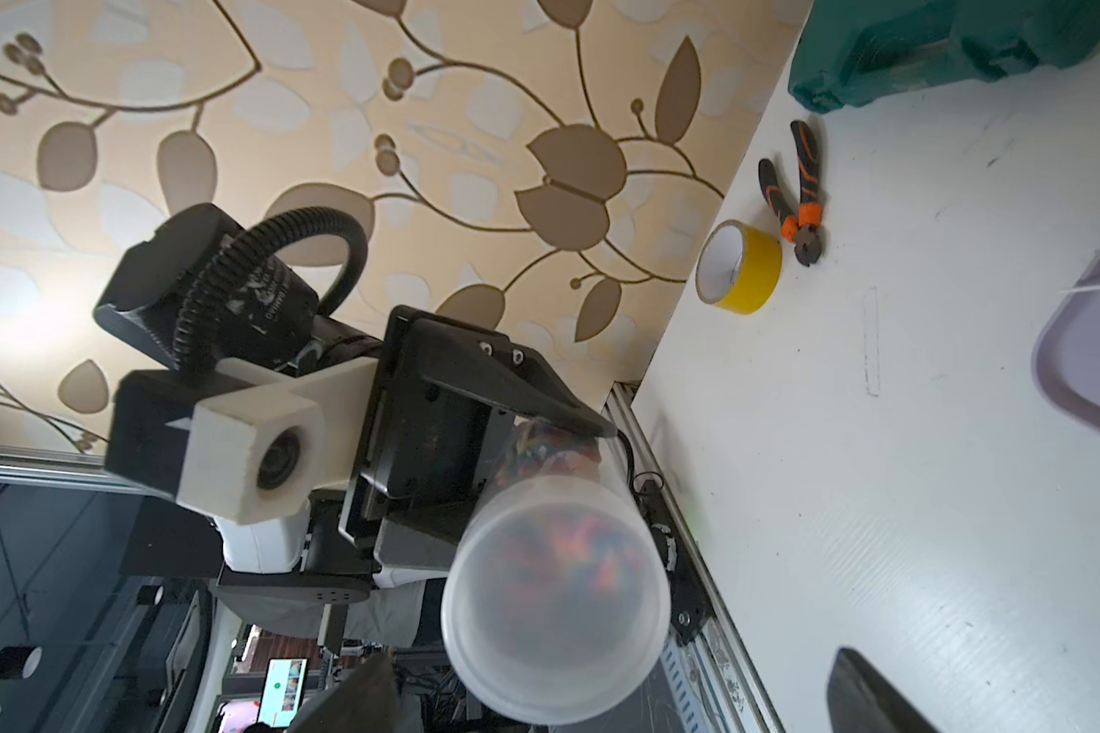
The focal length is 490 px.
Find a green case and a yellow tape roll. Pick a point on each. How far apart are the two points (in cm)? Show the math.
Green case: pixel (897, 31), depth: about 38.8 cm
Yellow tape roll: pixel (741, 257), depth: about 56.1 cm
Difference in the image plane: about 14.0 cm
Depth difference = 56.1 - 38.8 = 17.3 cm
Straight-line distance = sqrt(difference in the image plane^2 + depth difference^2) = sqrt(14.0^2 + 17.3^2) = 22.3 cm
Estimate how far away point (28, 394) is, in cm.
65.7
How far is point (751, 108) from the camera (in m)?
0.657
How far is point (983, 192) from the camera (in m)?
0.348
